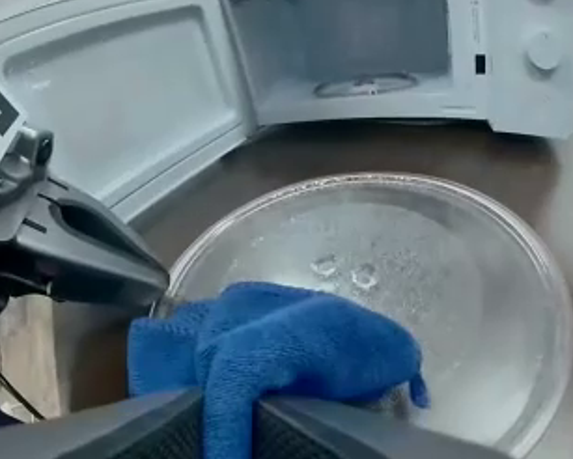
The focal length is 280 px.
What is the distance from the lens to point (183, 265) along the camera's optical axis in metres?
0.214

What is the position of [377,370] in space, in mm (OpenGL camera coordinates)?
(41, -59, -112)

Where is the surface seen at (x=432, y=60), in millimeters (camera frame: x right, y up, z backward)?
(279, 311, -475)

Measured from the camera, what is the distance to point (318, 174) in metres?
0.315

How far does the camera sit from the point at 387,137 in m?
0.369

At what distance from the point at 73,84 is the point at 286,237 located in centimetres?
26.3

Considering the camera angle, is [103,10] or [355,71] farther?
[355,71]

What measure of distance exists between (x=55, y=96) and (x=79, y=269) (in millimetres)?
209

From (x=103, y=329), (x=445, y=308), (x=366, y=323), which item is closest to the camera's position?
(x=366, y=323)

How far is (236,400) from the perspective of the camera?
3.39 inches

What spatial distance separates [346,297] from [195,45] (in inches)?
14.71

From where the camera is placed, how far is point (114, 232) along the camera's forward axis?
0.564ft

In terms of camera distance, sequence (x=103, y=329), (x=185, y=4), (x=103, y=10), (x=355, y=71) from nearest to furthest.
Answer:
(x=103, y=329) → (x=103, y=10) → (x=185, y=4) → (x=355, y=71)

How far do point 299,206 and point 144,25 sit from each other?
283 mm

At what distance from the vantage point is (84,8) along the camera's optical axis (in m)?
0.200

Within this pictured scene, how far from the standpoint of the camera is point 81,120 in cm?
23.4

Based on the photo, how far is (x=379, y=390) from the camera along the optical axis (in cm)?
11.2

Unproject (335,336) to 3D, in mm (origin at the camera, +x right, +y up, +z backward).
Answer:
(20, -42, -108)

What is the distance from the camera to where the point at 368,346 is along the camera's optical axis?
11.3 cm

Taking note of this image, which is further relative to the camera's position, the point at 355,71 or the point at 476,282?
the point at 355,71

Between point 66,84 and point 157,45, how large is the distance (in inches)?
5.05

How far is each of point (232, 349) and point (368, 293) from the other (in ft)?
0.315

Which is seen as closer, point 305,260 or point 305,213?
point 305,260
